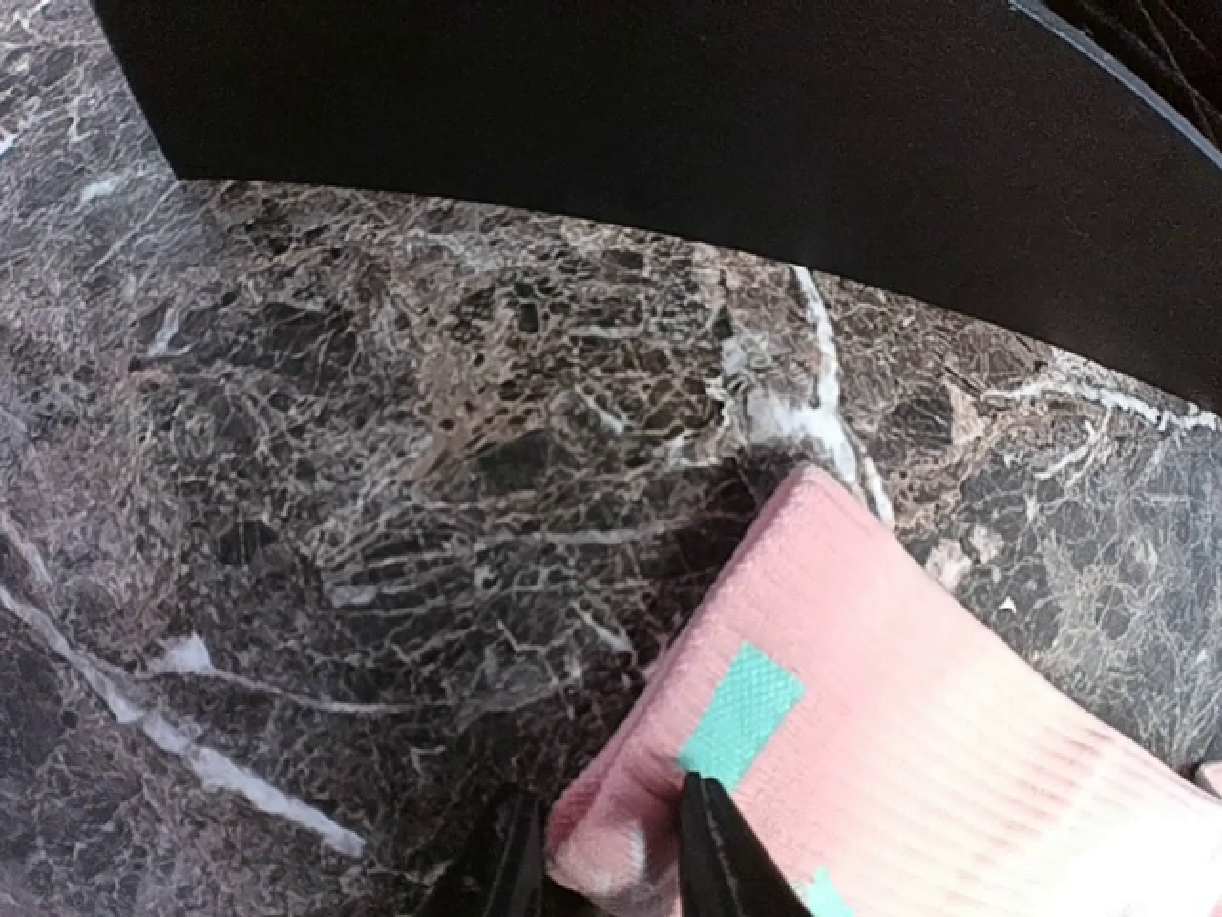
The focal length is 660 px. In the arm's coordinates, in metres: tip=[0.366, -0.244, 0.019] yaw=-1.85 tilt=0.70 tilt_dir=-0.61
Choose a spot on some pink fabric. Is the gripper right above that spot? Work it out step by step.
Pink fabric: pixel (930, 774)
Going straight down, the gripper lands at: (609, 802)
Error right in the image ≈ 0.066 m
Error up in the image ≈ -0.006 m (measured in the arm's xy plane; from this camera angle, the point appears above the landing spot)
Image right, in the arm's axes = (cos(yaw), sin(yaw)) = (cos(-1.85), sin(-1.85)) = (-0.276, -0.961)
Image up, in the arm's axes = (-sin(yaw), cos(yaw)) = (0.961, -0.276)
Move = error right × image right + error up × image up = 0.066 × (-0.276, -0.961) + (-0.006) × (0.961, -0.276) = (-0.024, -0.062) m
Target = tip + move = (0.366, -0.244) + (-0.024, -0.062) = (0.342, -0.306) m
Length of the move = √((-0.024)² + (-0.062)²) = 0.066 m
Lined up (within 0.02 m)? 0.066 ≥ 0.02, so no
